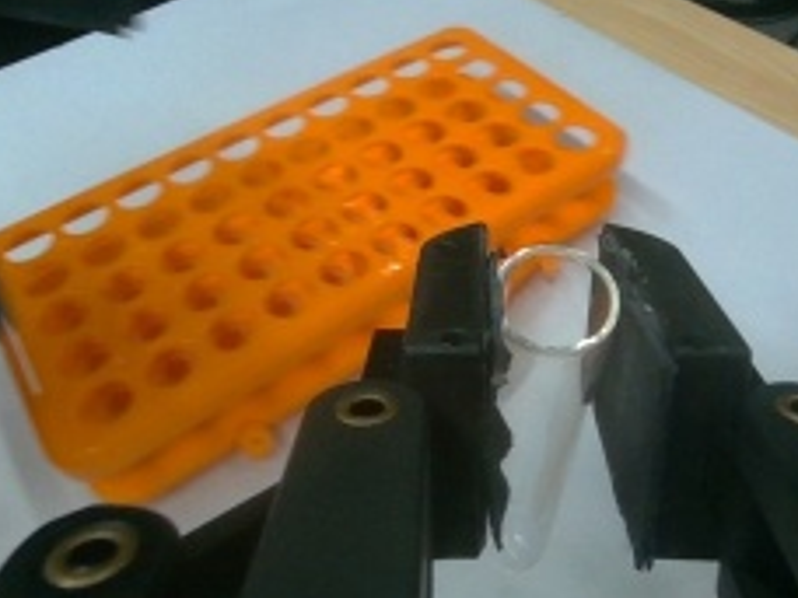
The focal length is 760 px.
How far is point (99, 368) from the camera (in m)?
0.262
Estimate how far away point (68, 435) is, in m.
0.235
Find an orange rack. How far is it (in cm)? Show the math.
Position in the image: (204, 285)
Opposite edges: (22, 392), (609, 127)
Size in the image = √((609 - 22)² + (392 - 127)²) = 644 px
Real size ≈ 23.9 cm
Distance = focal length × real size / size in the image = 760 × 23.9 / 644 = 28.2 cm
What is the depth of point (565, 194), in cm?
30.6
